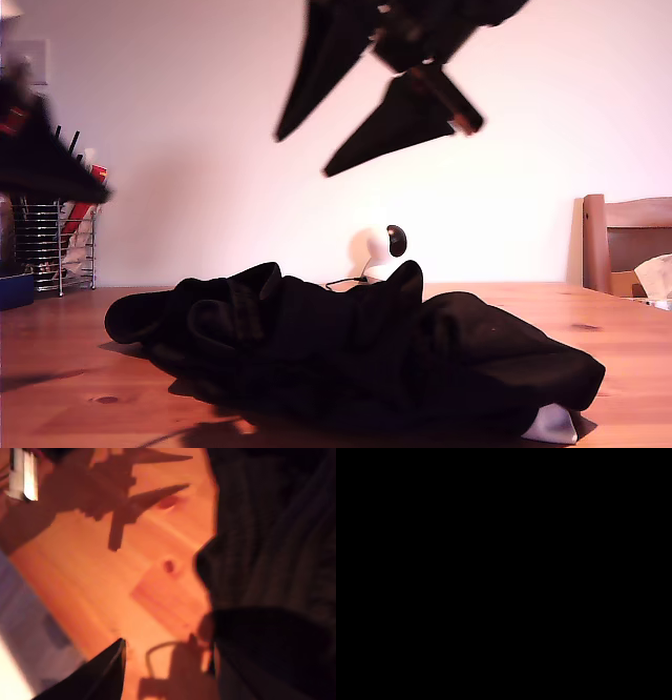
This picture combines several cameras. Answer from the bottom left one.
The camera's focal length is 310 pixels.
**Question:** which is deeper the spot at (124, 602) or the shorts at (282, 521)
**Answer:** spot at (124, 602)

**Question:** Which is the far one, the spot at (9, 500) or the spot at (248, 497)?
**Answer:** spot at (9, 500)

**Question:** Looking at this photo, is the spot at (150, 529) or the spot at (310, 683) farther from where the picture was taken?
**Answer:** spot at (150, 529)

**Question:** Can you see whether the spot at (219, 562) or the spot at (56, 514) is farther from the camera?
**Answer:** spot at (56, 514)

